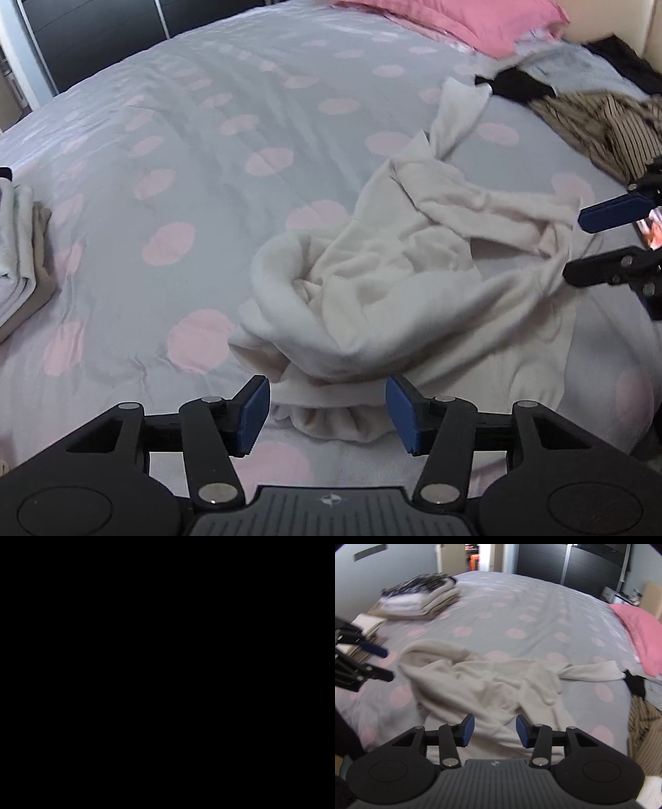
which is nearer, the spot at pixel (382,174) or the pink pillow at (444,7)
The spot at pixel (382,174).
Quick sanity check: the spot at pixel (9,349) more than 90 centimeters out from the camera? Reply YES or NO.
NO.
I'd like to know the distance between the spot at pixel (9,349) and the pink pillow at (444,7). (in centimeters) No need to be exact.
Approximately 122 centimeters.
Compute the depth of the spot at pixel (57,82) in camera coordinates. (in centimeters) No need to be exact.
Approximately 174 centimeters.
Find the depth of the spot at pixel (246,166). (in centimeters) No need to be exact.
Approximately 52 centimeters.
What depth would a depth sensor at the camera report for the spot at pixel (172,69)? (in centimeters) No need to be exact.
Approximately 93 centimeters.
